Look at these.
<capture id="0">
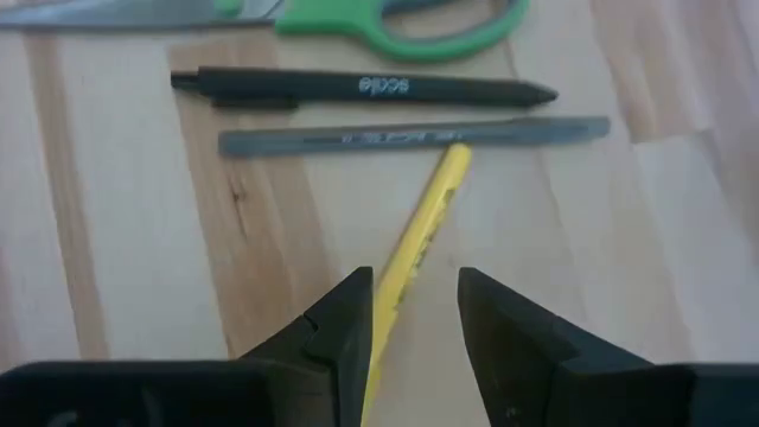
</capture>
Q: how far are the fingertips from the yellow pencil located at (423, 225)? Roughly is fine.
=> Around 3 centimeters
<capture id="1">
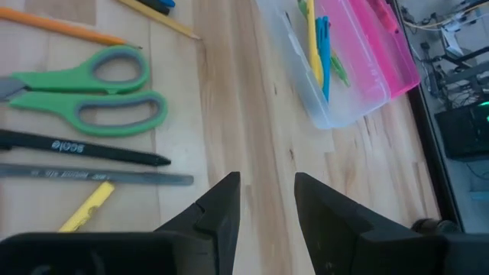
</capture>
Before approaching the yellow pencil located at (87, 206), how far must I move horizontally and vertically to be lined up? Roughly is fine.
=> Left by 12 centimeters, down by 5 centimeters
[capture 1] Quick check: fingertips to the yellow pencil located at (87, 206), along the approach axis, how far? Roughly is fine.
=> Around 5 centimeters
